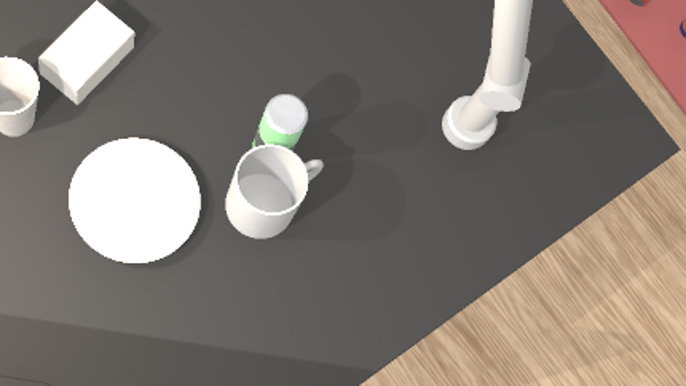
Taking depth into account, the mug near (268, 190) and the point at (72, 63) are 1ft apart.
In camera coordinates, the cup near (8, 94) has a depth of 5ft.
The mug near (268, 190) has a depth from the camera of 5ft.
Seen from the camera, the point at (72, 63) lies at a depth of 5ft.
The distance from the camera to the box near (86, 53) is 5ft.
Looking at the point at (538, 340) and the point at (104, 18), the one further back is the point at (538, 340).
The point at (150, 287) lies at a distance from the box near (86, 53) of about 1ft.
